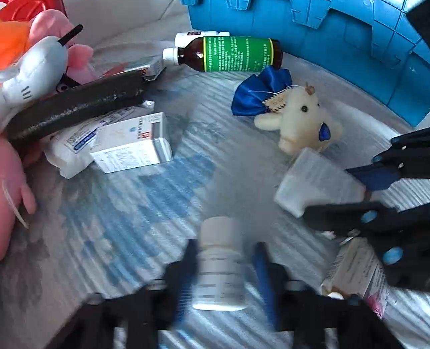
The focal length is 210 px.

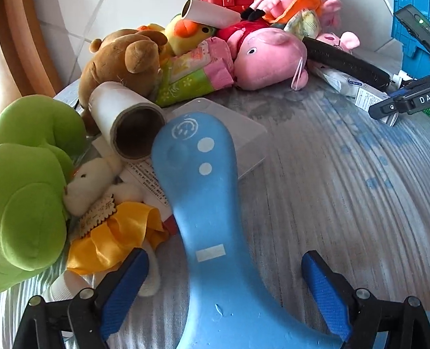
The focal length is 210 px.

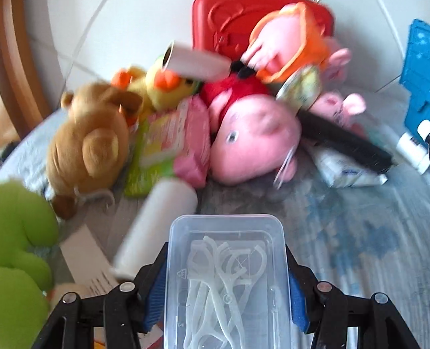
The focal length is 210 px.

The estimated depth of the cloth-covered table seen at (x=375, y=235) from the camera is 20 cm.
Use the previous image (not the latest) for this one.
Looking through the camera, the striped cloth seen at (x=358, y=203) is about 13 cm away.
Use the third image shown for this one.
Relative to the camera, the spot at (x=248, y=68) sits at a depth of 32 cm.
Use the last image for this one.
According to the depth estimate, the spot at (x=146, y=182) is 25 cm from the camera.
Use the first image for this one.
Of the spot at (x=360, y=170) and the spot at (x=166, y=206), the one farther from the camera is the spot at (x=166, y=206).
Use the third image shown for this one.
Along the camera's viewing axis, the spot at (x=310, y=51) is 27 cm out.
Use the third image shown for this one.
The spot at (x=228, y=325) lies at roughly 8 cm from the camera.
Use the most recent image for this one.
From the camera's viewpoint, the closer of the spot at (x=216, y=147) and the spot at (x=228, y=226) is the spot at (x=228, y=226).
